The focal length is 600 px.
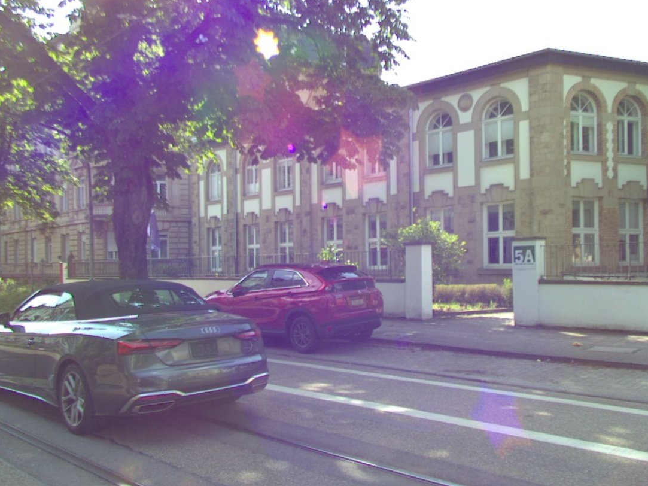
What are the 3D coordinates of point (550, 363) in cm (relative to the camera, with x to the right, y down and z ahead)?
(359, 185, 921)

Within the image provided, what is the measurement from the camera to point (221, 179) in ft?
103

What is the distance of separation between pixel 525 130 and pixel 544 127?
70cm

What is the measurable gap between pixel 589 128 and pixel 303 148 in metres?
11.2

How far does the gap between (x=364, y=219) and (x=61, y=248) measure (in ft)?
97.9

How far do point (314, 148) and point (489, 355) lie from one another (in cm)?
679

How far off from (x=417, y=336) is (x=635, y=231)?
1213 centimetres

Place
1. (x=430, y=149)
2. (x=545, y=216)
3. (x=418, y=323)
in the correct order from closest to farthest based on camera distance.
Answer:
(x=418, y=323)
(x=545, y=216)
(x=430, y=149)

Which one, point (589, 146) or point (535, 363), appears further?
point (589, 146)

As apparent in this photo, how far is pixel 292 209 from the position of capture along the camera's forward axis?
27.5 meters

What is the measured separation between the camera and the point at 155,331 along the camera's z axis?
5070 millimetres

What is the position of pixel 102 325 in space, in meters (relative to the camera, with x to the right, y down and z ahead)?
(-2.06, 0.75, 5.66)

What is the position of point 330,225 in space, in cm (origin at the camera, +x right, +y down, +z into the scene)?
(32, -76, 2665)

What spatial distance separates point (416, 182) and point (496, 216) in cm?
351

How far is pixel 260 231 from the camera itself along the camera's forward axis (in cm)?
2897

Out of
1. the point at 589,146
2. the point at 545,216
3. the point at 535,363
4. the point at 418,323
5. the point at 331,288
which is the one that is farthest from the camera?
the point at 589,146

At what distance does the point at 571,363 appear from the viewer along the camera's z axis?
362 inches

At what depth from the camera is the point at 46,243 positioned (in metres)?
47.7

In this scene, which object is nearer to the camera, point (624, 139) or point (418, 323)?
point (418, 323)

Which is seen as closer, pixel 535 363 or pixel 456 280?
pixel 535 363

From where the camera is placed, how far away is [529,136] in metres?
19.4

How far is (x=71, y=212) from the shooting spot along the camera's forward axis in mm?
43645

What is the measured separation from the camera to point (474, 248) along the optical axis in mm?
20699
